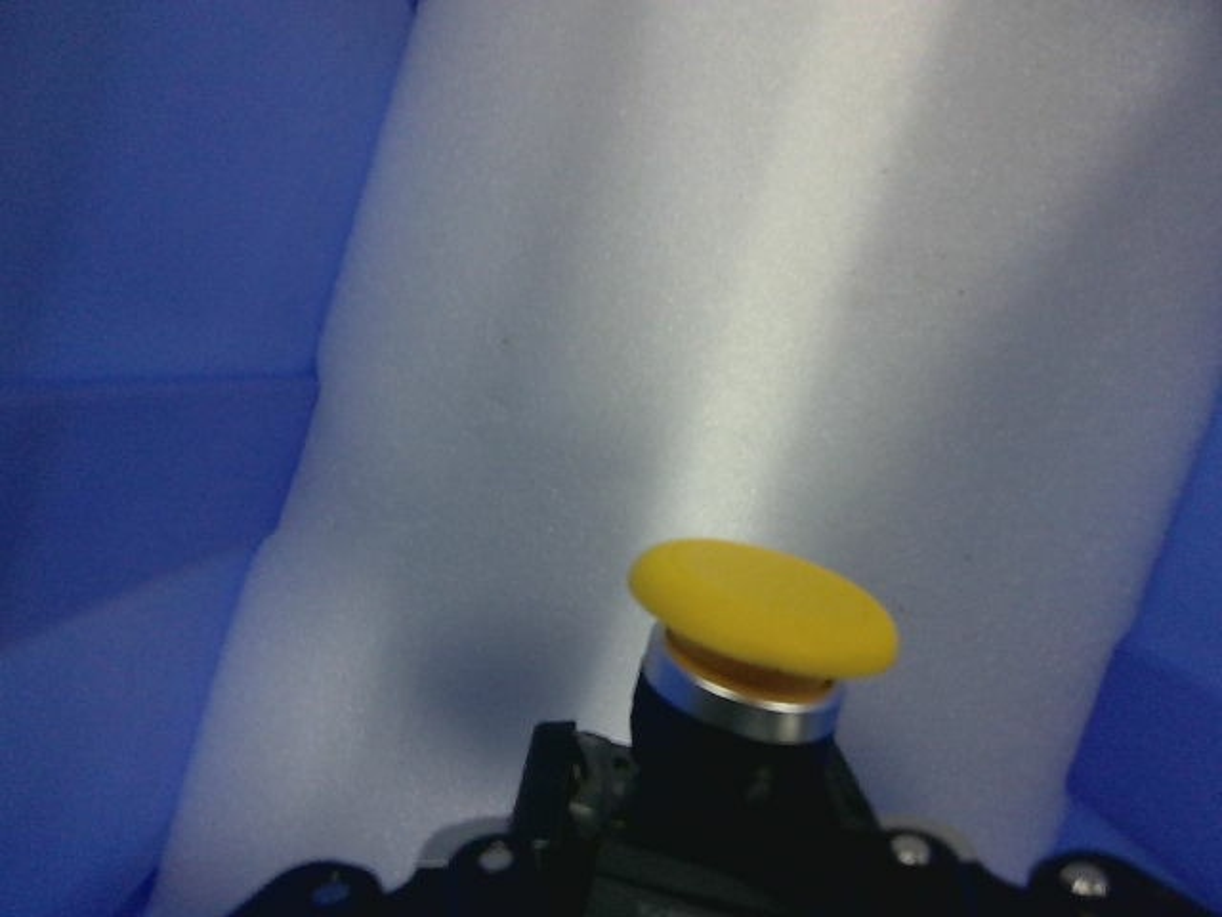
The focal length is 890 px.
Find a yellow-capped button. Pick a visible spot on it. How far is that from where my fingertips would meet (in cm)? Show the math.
Where the fingertips would meet: pixel (680, 778), depth: about 16.0 cm
Yellow-capped button: pixel (757, 606), depth: about 13.8 cm
Forward = object depth - fingertip depth = 13.8 - 16.0 = -2.2 cm
Right of the fingertips: about 1.0 cm
Down from the fingertips: about -3.5 cm
Distance = sqrt(forward^2 + right^2 + down^2) = sqrt((-2.2)^2 + 1.0^2 + (-3.5)^2) = 4.3 cm
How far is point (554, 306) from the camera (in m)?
0.18
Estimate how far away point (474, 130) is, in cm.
17.4
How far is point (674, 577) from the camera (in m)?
0.14
